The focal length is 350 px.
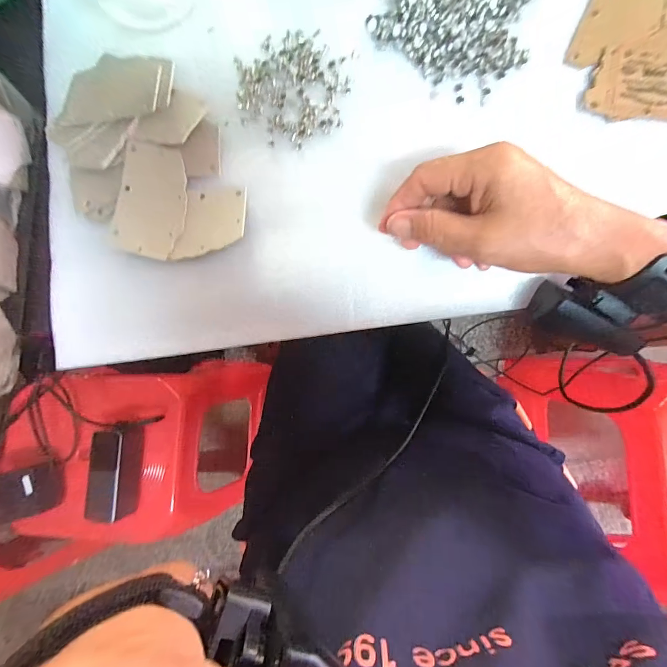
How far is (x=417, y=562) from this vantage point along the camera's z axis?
0.618 feet

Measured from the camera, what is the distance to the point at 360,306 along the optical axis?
26.7 cm

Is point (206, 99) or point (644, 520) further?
point (644, 520)

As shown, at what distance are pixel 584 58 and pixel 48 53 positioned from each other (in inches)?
17.46

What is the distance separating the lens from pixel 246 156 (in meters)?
0.28

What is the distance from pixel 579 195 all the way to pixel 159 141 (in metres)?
0.29

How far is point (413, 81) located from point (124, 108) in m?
0.23

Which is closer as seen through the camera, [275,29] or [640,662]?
[640,662]

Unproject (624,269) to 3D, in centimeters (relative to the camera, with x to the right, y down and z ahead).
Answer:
(15.6, -3.4, 18.7)

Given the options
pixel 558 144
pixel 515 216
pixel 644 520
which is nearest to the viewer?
pixel 515 216

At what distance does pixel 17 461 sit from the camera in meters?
0.63

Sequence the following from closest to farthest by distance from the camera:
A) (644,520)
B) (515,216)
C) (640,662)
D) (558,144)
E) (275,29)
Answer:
(640,662) → (515,216) → (558,144) → (275,29) → (644,520)

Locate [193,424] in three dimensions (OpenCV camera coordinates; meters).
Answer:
(-0.242, 0.158, 0.605)

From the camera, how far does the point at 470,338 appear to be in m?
0.99

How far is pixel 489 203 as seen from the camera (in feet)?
0.65

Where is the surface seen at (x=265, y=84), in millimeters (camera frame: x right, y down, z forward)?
(-55, -202, 283)

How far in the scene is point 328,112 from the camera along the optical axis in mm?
276

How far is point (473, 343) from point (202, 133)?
2.919 feet

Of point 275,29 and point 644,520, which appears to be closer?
point 275,29

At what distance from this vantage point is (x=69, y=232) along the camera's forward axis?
0.29 metres

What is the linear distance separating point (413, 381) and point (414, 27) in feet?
1.01

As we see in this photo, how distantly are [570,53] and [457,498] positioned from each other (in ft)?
1.12

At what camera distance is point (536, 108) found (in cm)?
26.4
